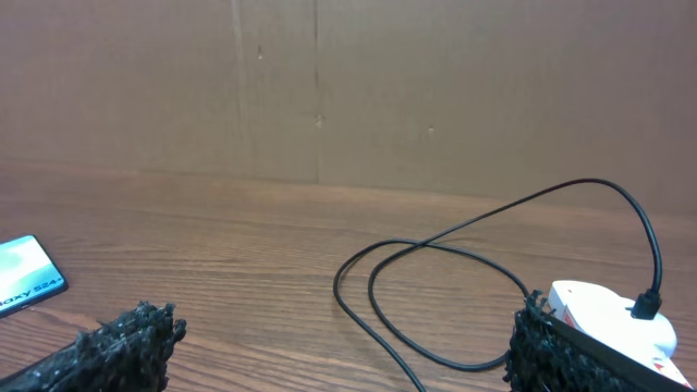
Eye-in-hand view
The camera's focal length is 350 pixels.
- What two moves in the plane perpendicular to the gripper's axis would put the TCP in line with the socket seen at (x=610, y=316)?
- Right 21 cm and down 13 cm.
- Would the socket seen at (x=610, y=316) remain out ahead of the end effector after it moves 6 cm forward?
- Yes.
